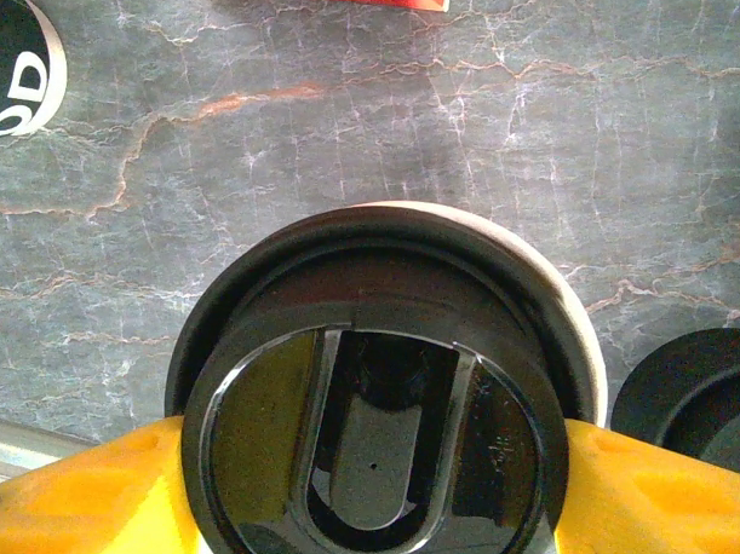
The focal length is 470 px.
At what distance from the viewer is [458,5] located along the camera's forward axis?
0.183m

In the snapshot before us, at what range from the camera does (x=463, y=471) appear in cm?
8.5

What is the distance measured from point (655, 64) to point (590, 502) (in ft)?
0.577

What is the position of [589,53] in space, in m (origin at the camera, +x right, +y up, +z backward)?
(0.086, 0.088, -0.182)

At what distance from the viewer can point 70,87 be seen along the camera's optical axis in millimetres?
207

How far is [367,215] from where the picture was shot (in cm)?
9.1

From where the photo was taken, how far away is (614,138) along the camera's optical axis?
0.616ft

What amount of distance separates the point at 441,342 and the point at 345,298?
0.017 metres

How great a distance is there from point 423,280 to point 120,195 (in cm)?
18.4

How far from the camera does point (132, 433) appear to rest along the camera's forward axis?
0.084 metres

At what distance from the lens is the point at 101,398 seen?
0.241 metres

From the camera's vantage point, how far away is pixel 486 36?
7.27 inches

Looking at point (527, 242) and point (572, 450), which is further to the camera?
point (527, 242)

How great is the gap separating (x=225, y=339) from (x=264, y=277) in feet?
0.056

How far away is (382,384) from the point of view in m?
0.084

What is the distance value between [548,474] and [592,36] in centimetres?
17.2

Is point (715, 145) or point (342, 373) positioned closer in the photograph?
point (342, 373)

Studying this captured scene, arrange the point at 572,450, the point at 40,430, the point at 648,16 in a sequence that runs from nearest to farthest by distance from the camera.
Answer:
the point at 572,450 → the point at 648,16 → the point at 40,430

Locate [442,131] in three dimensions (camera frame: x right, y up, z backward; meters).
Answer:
(0.030, 0.061, -0.194)

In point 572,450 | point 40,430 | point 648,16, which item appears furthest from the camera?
point 40,430

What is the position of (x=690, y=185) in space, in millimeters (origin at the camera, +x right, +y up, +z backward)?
(131, 37, -188)

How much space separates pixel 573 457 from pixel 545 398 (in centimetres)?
1.3
